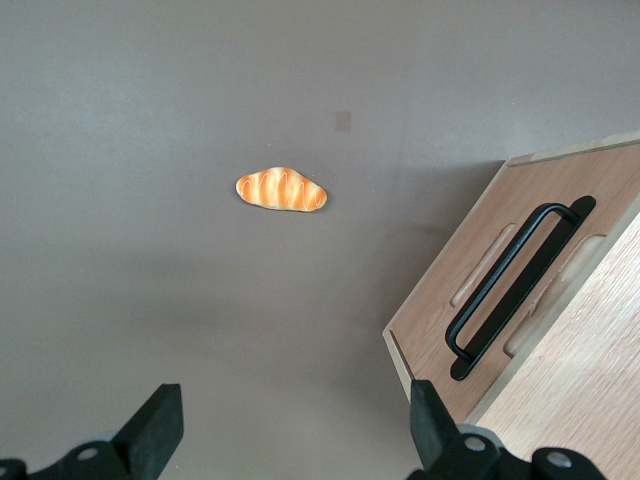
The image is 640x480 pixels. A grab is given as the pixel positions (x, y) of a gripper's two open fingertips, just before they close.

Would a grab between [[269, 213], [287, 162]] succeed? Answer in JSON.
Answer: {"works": true}

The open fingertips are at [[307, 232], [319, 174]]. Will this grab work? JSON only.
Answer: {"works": false, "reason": "off_balance"}

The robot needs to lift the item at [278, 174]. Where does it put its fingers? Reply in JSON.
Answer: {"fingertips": [[280, 215], [284, 161]]}

